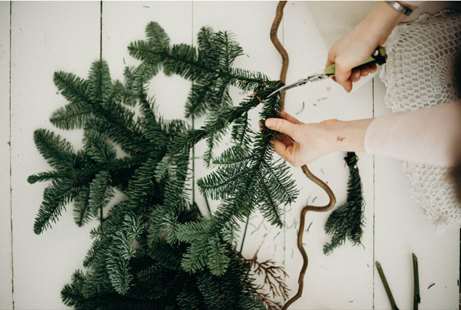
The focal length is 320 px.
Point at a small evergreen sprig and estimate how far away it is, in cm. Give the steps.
Location: (348, 211)
Edge pixels: (329, 254), (358, 157)
Span in pixels = sqrt((358 - 329)^2 + (254 - 157)^2) = 101 px
Real span: about 19.1 cm
Distance from the camera = focal length * real span / span in pixels = 320 * 19.1 / 101 = 60.5 cm
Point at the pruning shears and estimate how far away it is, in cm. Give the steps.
Location: (330, 70)
Edge pixels: (267, 96), (386, 54)
Span in pixels = sqrt((386 - 267)^2 + (96 - 54)^2) = 126 px
Real span: about 17.7 cm
Distance from the camera = focal length * real span / span in pixels = 320 * 17.7 / 126 = 45.0 cm
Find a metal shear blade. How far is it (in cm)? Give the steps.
Location: (303, 81)
Edge pixels: (267, 96), (327, 73)
Span in pixels = sqrt((327 - 267)^2 + (96 - 73)^2) = 64 px
Real span: about 9.0 cm
Distance from the camera = focal length * real span / span in pixels = 320 * 9.0 / 64 = 45.0 cm
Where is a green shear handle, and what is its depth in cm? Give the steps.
Location: (369, 61)
Edge pixels: (324, 72), (387, 54)
Span in pixels = sqrt((387 - 324)^2 + (72 - 54)^2) = 66 px
Real span: about 9.0 cm
Distance from the camera = focal length * real span / span in pixels = 320 * 9.0 / 66 = 43.6 cm
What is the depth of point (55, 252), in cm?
63.3
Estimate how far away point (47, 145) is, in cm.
58.6
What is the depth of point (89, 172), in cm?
53.9
